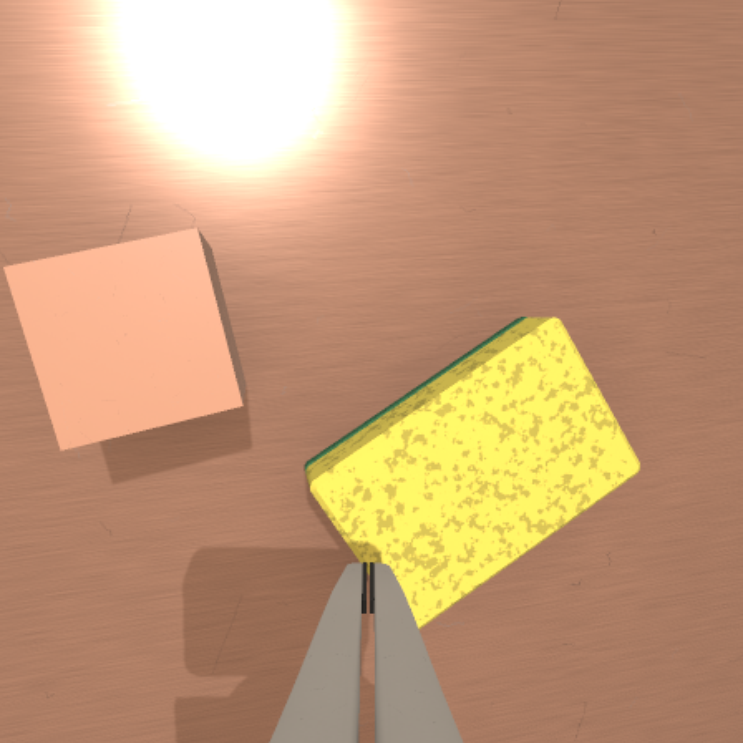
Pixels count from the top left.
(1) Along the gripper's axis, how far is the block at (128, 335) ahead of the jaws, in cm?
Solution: 0.8 cm
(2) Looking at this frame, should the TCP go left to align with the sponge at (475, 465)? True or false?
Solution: False
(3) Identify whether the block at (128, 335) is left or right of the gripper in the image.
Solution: Left
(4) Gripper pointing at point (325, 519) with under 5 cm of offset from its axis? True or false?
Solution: True
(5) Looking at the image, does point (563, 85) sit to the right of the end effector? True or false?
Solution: True
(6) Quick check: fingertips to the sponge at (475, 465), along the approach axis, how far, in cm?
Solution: 4.4 cm
